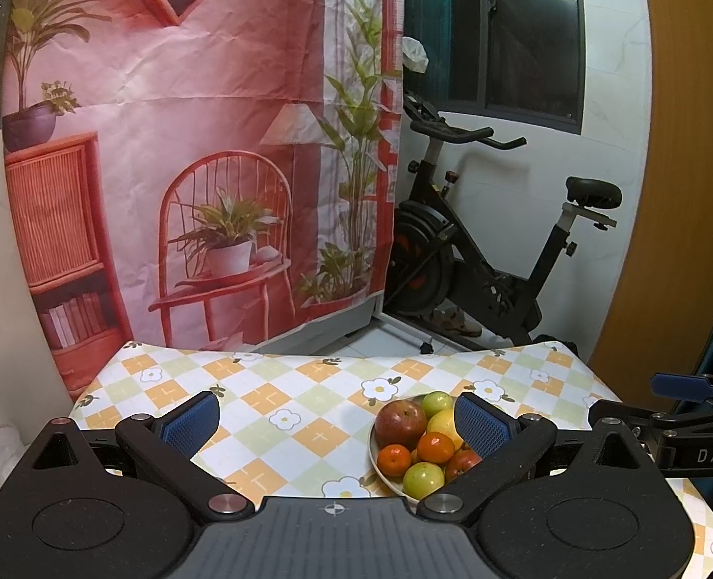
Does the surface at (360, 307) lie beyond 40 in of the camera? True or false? True.
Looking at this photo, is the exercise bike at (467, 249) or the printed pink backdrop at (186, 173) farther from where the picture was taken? The exercise bike.
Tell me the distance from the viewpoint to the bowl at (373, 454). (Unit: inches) 16.1 in.
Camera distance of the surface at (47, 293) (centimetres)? 57.3 cm.
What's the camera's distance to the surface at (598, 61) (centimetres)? 98.7 cm.
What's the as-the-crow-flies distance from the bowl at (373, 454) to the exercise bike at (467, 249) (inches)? 43.2 in.
